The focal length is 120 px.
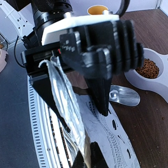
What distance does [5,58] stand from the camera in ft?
1.842

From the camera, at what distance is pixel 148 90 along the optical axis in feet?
1.223

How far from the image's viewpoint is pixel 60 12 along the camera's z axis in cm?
12.8

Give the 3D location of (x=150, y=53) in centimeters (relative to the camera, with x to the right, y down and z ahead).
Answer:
(24.8, -11.6, 38.5)

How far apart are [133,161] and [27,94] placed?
0.431 m

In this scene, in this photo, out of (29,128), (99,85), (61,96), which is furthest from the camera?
(29,128)

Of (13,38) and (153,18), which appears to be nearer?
(153,18)

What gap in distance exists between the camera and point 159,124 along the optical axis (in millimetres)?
324

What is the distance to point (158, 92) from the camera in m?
0.357

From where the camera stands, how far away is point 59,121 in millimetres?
393

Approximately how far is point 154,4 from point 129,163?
857mm

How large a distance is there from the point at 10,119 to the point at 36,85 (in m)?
0.430

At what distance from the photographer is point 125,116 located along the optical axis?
0.358m

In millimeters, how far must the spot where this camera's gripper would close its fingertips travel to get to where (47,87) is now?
66

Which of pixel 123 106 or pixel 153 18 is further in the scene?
pixel 153 18

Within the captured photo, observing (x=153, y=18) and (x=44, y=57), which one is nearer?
(x=44, y=57)

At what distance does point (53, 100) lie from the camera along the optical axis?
11.6cm

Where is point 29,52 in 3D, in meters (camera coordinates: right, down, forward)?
(-0.052, -0.029, 0.101)

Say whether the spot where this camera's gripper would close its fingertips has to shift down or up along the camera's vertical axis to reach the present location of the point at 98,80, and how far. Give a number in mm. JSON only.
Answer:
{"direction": "up", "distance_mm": 58}

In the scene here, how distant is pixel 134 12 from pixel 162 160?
0.720 m

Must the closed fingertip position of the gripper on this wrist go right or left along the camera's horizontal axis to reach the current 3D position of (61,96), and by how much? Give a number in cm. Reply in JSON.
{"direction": "left", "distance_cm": 2.0}

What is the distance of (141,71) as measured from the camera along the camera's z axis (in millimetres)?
381

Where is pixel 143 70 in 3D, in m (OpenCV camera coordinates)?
(0.207, -0.047, 0.378)

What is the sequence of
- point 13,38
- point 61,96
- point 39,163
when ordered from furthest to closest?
point 13,38 → point 39,163 → point 61,96

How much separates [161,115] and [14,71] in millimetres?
644

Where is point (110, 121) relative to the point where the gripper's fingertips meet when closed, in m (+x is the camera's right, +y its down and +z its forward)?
(0.035, 0.004, 0.079)

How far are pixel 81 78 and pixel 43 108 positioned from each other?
0.585 ft
